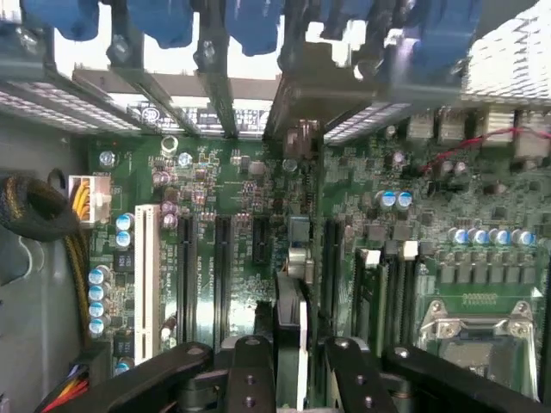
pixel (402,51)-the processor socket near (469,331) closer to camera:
pixel (402,51)
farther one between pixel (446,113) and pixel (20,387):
pixel (446,113)
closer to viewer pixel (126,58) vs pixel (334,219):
pixel (126,58)
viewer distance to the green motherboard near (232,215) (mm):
192
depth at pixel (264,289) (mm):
196
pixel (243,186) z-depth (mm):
191
